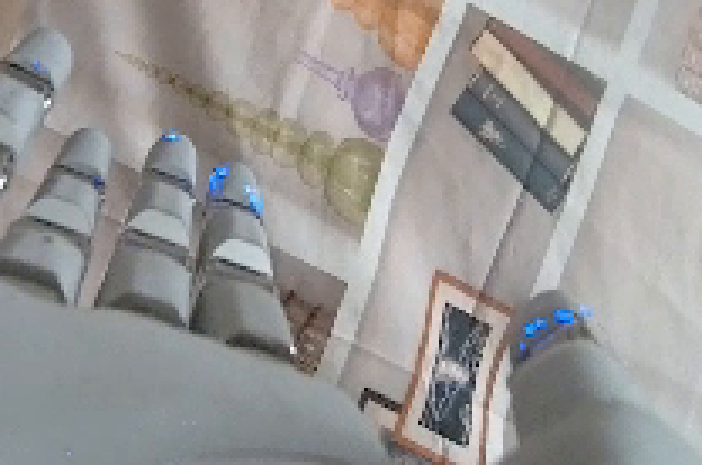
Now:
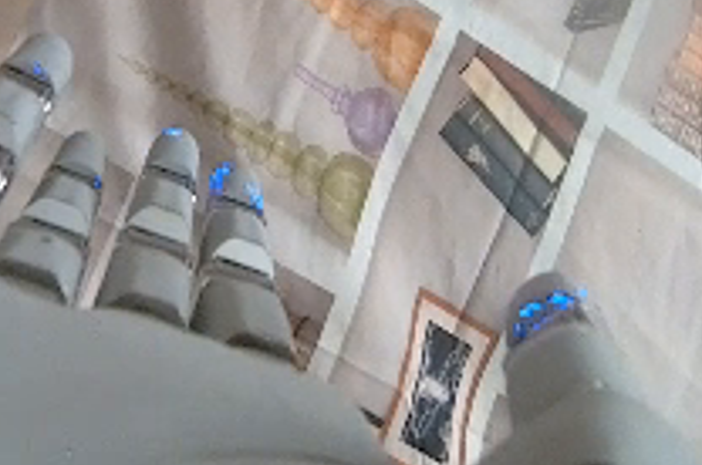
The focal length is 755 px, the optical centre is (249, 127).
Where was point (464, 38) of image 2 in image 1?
[473, 12]
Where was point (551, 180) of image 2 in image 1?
[570, 153]
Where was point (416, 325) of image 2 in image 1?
[433, 308]
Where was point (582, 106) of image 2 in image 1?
[601, 74]
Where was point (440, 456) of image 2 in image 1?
[461, 439]
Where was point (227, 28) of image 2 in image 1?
[225, 18]
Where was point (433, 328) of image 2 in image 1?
[450, 310]
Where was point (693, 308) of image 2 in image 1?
out of view
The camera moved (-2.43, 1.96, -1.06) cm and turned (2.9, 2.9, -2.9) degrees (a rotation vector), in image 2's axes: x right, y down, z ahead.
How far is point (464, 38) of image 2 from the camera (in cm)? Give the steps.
In image 1: (473, 12)
Lens distortion: small, but non-square pixels can throw off triangulation
Depth by eye ≈ 56.3 cm
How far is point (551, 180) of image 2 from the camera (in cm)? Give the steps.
In image 1: (570, 153)
Lens distortion: small
With the camera's turn undone = (570, 153) rotated by (-2.9, -2.9, 2.9) degrees = (524, 205)
Disparity in x = 524 - 551 = -27 px
Pixels from centre = 524 - 249 = 275 px
Depth = (focal length · move right - pixels from centre · move ahead) / disparity = (755 · (-2.43) - 275 · (-1.06)) / (-27) = (-1834.65 - (-291.5)) / (-27) = -1543.15 / (-27) = 57.2 cm
